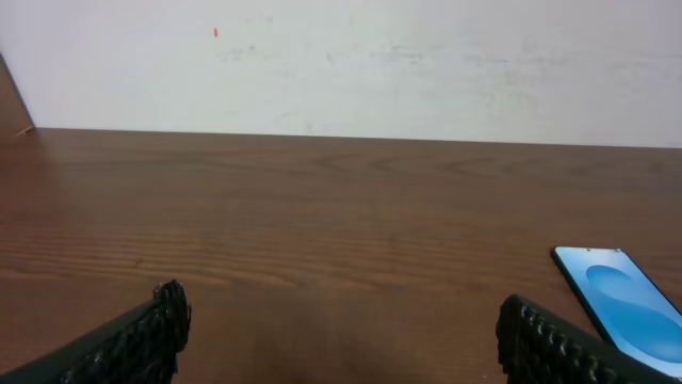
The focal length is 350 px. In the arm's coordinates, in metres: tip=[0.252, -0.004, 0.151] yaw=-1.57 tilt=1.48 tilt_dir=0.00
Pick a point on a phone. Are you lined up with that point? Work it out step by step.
Phone: pixel (623, 304)
Spot straight below the gripper: below the image
Gap right in the image ≈ 0.251 m
Gap up in the image ≈ 0.144 m
Image right, in the arm's axes = (cos(yaw), sin(yaw)) = (cos(-1.57), sin(-1.57)) = (0.001, -1.000)
Image up, in the arm's axes = (-sin(yaw), cos(yaw)) = (1.000, 0.001)
Move = gap right * image right + gap up * image up = 0.251 * (0.001, -1.000) + 0.144 * (1.000, 0.001) = (0.144, -0.251) m
Target = tip + move = (0.252, -0.004) + (0.144, -0.251) = (0.396, -0.255) m
Distance to move = sqrt(0.144^2 + (-0.251)^2) = 0.289 m
Lined up (within 0.02 m)? 0.289 >= 0.02, so no
